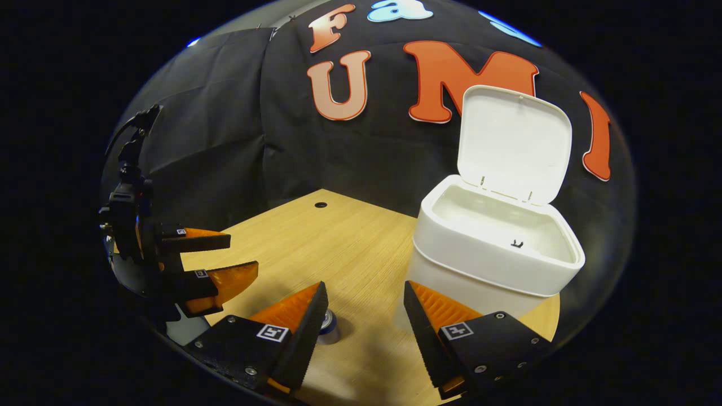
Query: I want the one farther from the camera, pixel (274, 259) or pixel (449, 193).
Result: pixel (274, 259)
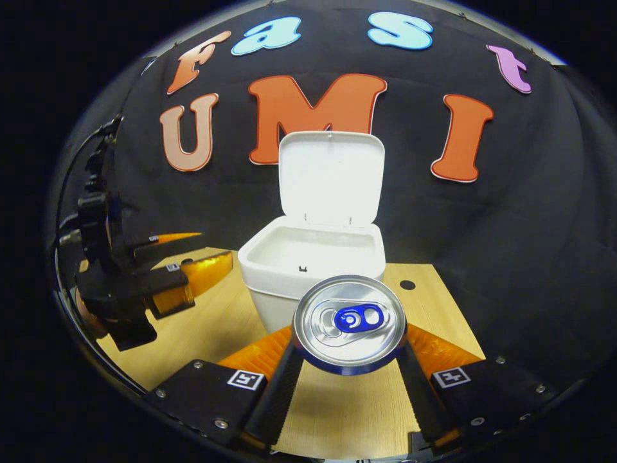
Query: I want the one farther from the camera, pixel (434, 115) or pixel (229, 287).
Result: pixel (229, 287)
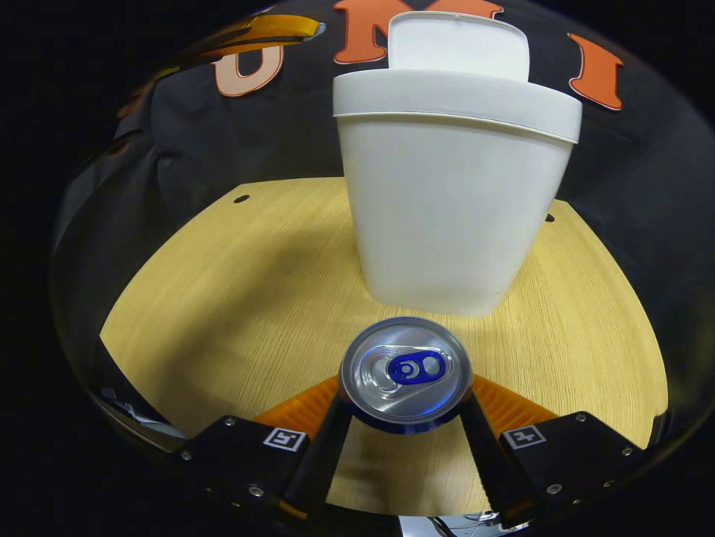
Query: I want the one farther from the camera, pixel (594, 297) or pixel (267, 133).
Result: pixel (267, 133)
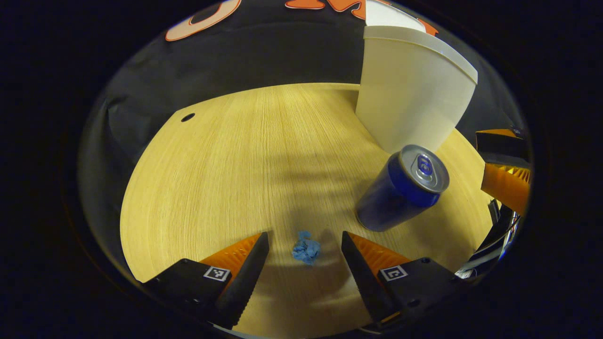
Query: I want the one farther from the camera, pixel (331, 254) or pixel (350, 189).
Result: pixel (350, 189)
